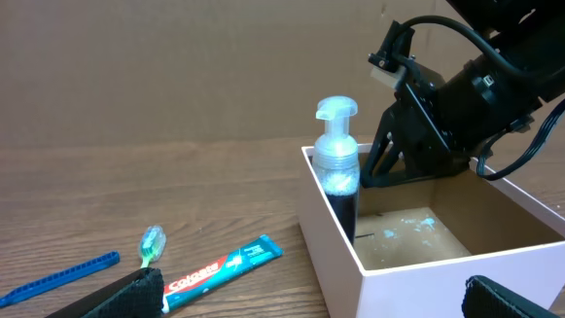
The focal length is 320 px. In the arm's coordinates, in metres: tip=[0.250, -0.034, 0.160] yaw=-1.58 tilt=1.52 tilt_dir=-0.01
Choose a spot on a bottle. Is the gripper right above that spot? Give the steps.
Bottle: pixel (335, 158)
Spot straight below the gripper: below the picture
Offset right in the picture ~ 0.025 m
Offset up in the picture ~ 0.188 m
Picture right, in the arm's axes = (cos(yaw), sin(yaw)) = (cos(-1.58), sin(-1.58)) = (-0.009, -1.000)
Picture up, in the arm's axes = (-sin(yaw), cos(yaw)) = (1.000, -0.009)
Move = offset right * picture right + offset up * picture up = 0.025 * (-0.009, -1.000) + 0.188 * (1.000, -0.009) = (0.188, -0.027) m
New position = tip + move = (0.250, -0.034) + (0.188, -0.027) = (0.438, -0.061) m
Distance to move = sqrt(0.188**2 + (-0.027)**2) = 0.190 m
Lined up (within 0.02 m)? 0.190 >= 0.02, so no
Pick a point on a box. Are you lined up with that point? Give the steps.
Box: pixel (491, 233)
Spot straight below the gripper: below the picture
Offset right in the picture ~ 0.184 m
Offset up in the picture ~ 0.175 m
Picture right, in the arm's axes = (cos(yaw), sin(yaw)) = (cos(-1.58), sin(-1.58)) = (-0.009, -1.000)
Picture up, in the arm's axes = (-sin(yaw), cos(yaw)) = (1.000, -0.009)
Move = offset right * picture right + offset up * picture up = 0.184 * (-0.009, -1.000) + 0.175 * (1.000, -0.009) = (0.173, -0.186) m
New position = tip + move = (0.250, -0.034) + (0.173, -0.186) = (0.423, -0.220) m
Distance to move = sqrt(0.173**2 + (-0.186)**2) = 0.254 m
Lined up (within 0.02 m)? 0.254 >= 0.02, so no
